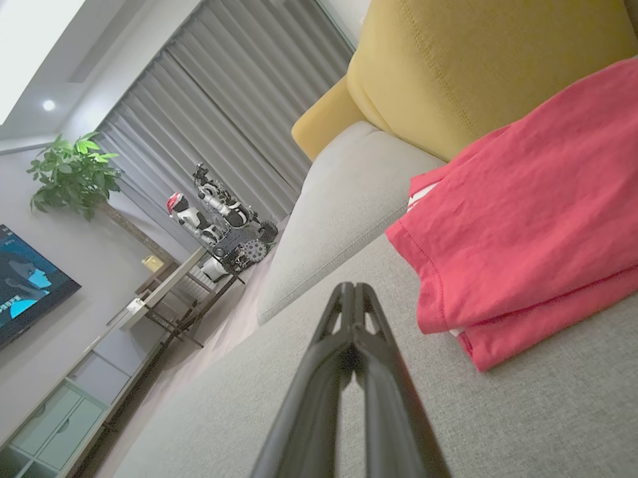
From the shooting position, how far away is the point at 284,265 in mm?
809

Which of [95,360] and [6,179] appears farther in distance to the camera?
[6,179]

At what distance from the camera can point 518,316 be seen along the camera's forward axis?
17.9 centimetres

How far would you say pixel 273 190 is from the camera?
3.92 m

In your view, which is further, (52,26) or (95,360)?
(52,26)

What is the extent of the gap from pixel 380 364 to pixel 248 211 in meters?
3.28

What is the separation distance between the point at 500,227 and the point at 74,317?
316.2 centimetres

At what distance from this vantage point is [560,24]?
0.46 metres

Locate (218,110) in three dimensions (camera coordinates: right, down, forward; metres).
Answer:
(-1.035, -1.339, 3.657)

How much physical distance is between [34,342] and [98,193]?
1.53 meters

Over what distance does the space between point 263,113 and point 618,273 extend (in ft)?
12.44

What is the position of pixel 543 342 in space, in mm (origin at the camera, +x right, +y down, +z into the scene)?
(128, 59, 171)

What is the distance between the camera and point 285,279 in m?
0.75

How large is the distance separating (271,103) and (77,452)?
128.47 inches

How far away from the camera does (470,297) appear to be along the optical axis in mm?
199

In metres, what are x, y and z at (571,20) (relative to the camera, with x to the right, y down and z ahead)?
(0.366, -0.321, 0.456)

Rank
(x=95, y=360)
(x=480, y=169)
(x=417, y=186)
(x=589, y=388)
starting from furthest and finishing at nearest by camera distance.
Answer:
(x=95, y=360) → (x=417, y=186) → (x=480, y=169) → (x=589, y=388)

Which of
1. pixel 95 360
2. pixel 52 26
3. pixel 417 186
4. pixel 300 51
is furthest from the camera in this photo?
pixel 300 51

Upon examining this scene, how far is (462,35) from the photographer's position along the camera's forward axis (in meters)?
0.48

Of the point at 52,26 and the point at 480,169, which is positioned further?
the point at 52,26

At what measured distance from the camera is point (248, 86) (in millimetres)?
3555

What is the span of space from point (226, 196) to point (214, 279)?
3.634 feet

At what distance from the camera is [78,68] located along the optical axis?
11.044 ft
